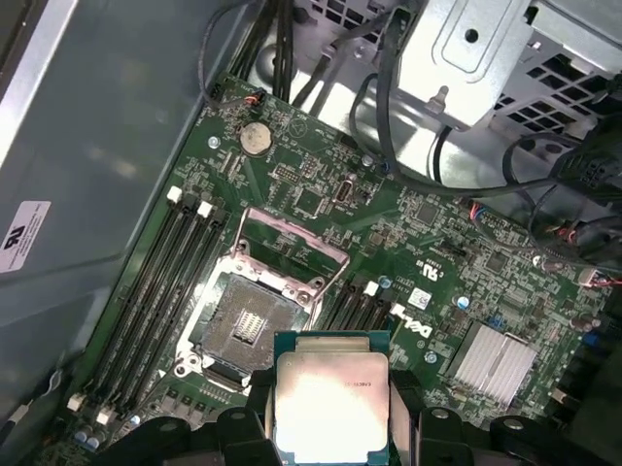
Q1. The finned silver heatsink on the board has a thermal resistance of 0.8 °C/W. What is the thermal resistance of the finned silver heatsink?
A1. 0.8 °C/W

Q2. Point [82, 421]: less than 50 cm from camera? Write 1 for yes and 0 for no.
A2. 1

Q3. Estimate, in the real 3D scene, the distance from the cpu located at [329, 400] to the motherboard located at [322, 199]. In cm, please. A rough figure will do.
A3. 15 cm.

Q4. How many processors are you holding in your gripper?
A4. You are holding one processor.

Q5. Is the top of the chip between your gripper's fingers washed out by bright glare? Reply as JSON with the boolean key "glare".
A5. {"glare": true}

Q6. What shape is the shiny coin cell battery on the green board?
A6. Round and flat

